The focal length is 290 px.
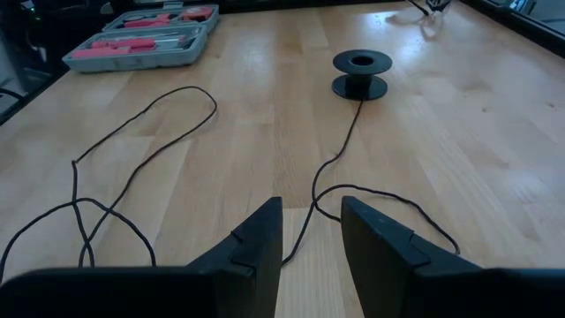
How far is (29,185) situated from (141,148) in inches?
3.90

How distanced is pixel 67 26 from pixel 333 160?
731mm

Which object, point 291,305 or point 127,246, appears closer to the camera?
point 291,305

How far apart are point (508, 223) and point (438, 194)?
0.05 metres

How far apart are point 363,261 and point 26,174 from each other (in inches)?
12.99

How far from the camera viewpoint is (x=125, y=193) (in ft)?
0.81

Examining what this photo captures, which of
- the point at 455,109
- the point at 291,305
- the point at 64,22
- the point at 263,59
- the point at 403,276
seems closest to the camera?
the point at 403,276

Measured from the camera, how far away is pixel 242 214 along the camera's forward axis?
222 millimetres

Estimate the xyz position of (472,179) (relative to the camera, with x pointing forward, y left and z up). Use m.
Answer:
(0.235, -0.154, -0.017)

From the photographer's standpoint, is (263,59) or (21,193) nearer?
(21,193)

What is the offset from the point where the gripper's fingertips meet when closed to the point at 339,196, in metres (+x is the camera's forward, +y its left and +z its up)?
(0.120, -0.032, -0.011)

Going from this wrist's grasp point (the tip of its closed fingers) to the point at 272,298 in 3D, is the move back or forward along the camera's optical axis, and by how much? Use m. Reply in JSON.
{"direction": "back", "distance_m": 0.027}

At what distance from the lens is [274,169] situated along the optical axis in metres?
0.26

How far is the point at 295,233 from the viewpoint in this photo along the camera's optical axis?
8.13 inches

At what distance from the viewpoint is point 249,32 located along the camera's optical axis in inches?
20.74

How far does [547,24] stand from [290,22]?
0.41 metres

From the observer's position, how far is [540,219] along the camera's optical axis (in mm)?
203

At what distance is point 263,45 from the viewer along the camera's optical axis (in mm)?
476

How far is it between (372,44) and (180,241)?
40.7 cm

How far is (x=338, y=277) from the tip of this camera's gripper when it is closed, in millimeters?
94

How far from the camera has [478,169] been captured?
24.3 cm

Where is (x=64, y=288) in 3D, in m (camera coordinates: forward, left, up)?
(0.035, 0.027, -0.016)

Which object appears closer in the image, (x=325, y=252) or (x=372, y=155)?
(x=325, y=252)

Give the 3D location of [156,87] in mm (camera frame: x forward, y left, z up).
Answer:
(385, 175, 97)

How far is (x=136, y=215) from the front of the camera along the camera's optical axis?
0.23 m

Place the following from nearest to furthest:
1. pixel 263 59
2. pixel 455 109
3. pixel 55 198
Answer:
1. pixel 55 198
2. pixel 455 109
3. pixel 263 59

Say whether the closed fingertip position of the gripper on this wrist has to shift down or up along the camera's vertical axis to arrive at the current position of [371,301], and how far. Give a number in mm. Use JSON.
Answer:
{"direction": "down", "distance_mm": 20}
